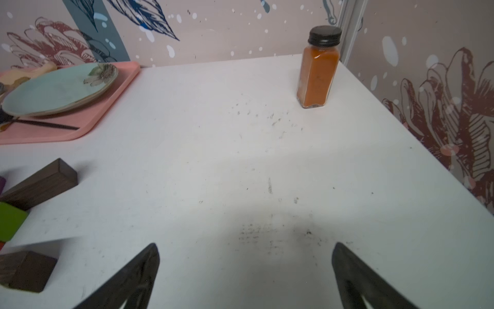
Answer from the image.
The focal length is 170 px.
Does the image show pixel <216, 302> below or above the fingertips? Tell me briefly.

Pixel <216, 302> appears below the fingertips in the image.

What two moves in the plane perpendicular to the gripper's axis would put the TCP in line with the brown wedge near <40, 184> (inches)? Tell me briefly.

Move 9.5 in to the left and 1.3 in down.

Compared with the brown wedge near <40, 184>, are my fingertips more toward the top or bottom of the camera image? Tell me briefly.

The fingertips are closer to the bottom edge than the brown wedge near <40, 184>.

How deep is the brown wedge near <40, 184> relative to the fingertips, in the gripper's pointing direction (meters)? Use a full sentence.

The gripper's remaining advance to be level with the brown wedge near <40, 184> is 0.101 m.

